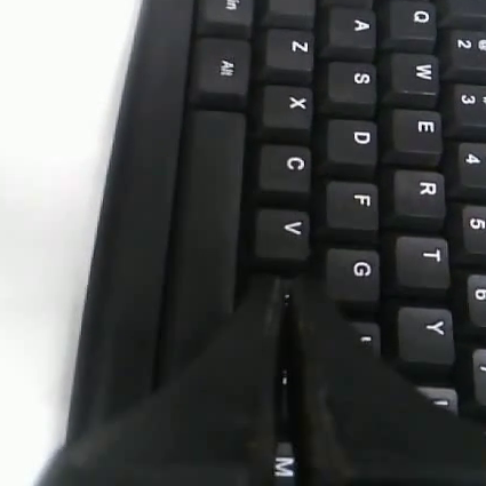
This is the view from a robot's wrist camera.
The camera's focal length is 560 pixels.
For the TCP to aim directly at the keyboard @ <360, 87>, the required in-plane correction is 0.9 inches to the right and 1.7 inches up.
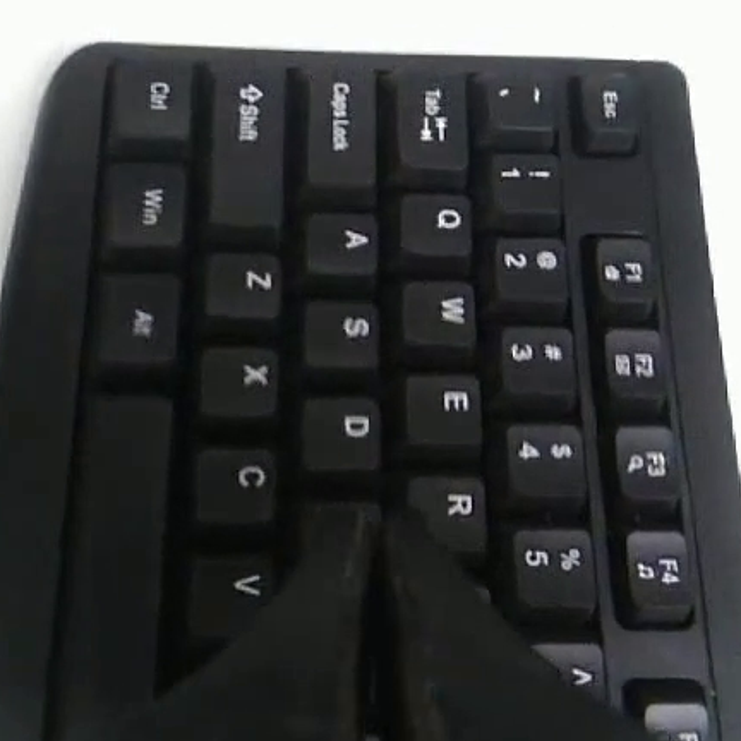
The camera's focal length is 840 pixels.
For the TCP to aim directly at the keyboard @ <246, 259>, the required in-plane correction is 0.9 inches to the left and 1.5 inches up.
